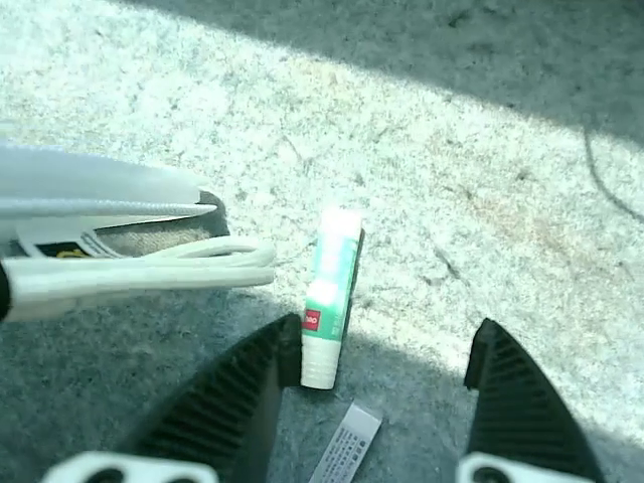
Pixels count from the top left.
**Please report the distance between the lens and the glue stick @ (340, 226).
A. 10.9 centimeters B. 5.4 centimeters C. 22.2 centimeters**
C.

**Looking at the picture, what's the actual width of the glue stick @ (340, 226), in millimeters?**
19 millimeters

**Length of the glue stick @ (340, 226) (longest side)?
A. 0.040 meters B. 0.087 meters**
B.

